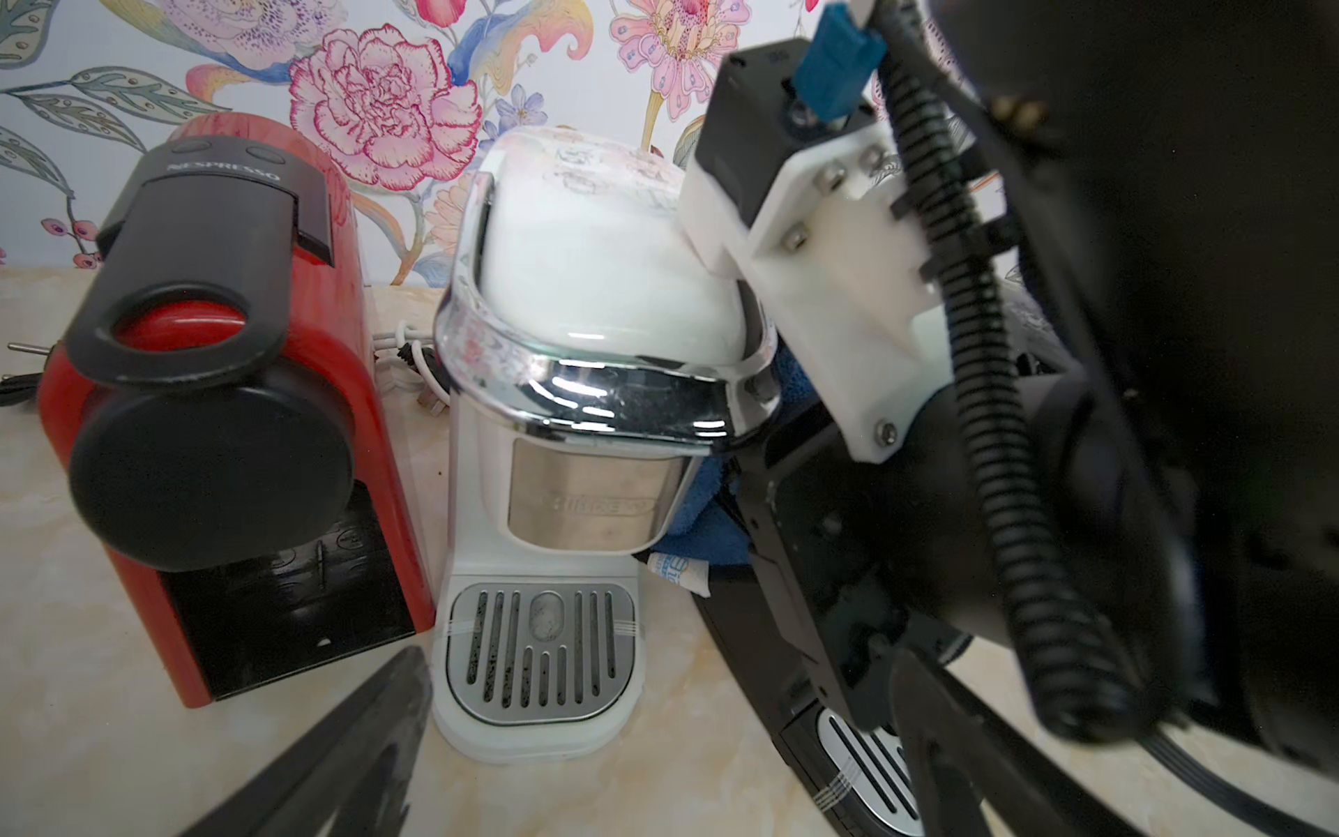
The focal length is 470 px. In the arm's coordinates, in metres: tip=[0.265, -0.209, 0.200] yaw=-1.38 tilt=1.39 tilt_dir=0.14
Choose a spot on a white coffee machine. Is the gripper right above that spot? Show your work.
White coffee machine: pixel (607, 353)
Going straight down, the gripper lands: below the image
Gap right in the image ≈ -0.024 m
Gap up in the image ≈ 0.050 m
Image right, in the arm's axes = (cos(yaw), sin(yaw)) = (cos(-1.38), sin(-1.38)) = (0.190, -0.982)
Image up, in the arm's axes = (-sin(yaw), cos(yaw)) = (0.982, 0.190)
Move = gap right · image right + gap up · image up = -0.024 · (0.190, -0.982) + 0.050 · (0.982, 0.190) = (0.045, 0.033) m
Goal = tip + move = (0.265, -0.209) + (0.045, 0.033) = (0.310, -0.176) m
Length of the move = √(0.045² + 0.033²) = 0.056 m
Lined up (within 0.02 m)? 0.056 ≥ 0.02, so no
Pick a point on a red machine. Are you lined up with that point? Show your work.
Red machine: pixel (216, 423)
Going straight down, the gripper lands: below the image
Gap right in the image ≈ -0.122 m
Gap up in the image ≈ 0.054 m
Image right, in the arm's axes = (cos(yaw), sin(yaw)) = (cos(-1.38), sin(-1.38)) = (0.190, -0.982)
Image up, in the arm's axes = (-sin(yaw), cos(yaw)) = (0.982, 0.190)
Move = gap right · image right + gap up · image up = -0.122 · (0.190, -0.982) + 0.054 · (0.982, 0.190) = (0.030, 0.130) m
Goal = tip + move = (0.265, -0.209) + (0.030, 0.130) = (0.295, -0.079) m
Length of the move = √(0.030² + 0.130²) = 0.133 m
Lined up (within 0.02 m)? 0.133 ≥ 0.02, so no
